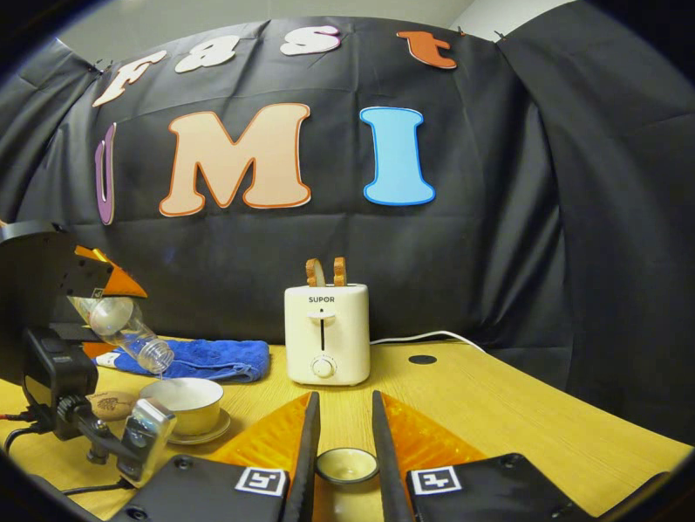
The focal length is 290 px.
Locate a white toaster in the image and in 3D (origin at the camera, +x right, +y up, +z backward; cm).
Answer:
[325,334], at (-3.1, -11.7, -37.2)

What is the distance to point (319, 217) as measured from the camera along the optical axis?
23.60 inches

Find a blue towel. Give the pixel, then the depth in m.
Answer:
[209,360], 0.403 m

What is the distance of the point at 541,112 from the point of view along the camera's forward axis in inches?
22.07

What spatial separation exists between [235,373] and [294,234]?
1.151 ft

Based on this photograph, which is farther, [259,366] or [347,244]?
[347,244]

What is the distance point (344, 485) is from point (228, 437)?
20.7 cm

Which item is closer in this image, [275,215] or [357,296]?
[357,296]

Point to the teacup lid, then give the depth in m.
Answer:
(346, 467), 0.085 m

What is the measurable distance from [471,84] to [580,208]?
0.521 meters

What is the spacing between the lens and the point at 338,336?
37.2cm

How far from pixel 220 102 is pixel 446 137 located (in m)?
0.606

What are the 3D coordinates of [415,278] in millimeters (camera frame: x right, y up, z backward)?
(151, -44, -599)

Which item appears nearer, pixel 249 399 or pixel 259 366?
pixel 249 399

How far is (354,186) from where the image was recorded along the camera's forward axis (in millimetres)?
603

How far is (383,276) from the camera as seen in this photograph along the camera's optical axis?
60.2 centimetres

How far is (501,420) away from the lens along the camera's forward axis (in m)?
0.229

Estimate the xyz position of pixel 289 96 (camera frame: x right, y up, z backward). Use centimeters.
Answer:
(-14.9, 48.8, -59.5)

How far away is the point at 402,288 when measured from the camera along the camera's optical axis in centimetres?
60.1

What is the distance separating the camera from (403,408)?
0.373 feet
